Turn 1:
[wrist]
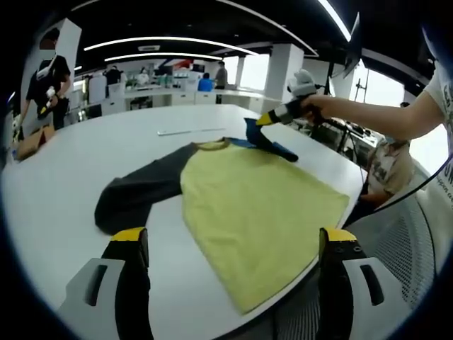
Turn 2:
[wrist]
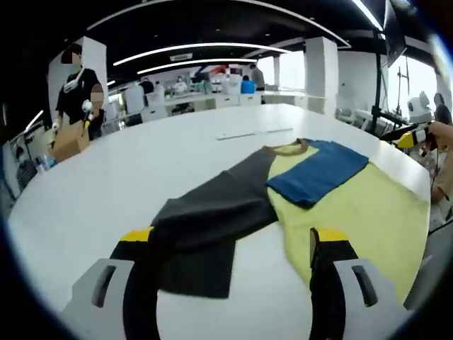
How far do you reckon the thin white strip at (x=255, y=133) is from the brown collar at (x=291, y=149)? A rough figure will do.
Close to 17cm.
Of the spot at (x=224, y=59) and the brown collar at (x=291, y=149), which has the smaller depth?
The brown collar at (x=291, y=149).
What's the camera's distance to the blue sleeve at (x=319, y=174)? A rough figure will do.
It's 26cm away.
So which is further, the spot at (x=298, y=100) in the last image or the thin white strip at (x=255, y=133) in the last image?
Looks like the spot at (x=298, y=100) in the last image.
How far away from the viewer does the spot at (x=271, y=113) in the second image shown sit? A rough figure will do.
I'd say 77cm.
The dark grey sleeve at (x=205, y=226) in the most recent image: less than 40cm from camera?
Yes.
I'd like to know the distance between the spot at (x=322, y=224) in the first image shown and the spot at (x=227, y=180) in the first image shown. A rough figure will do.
roughly 22cm
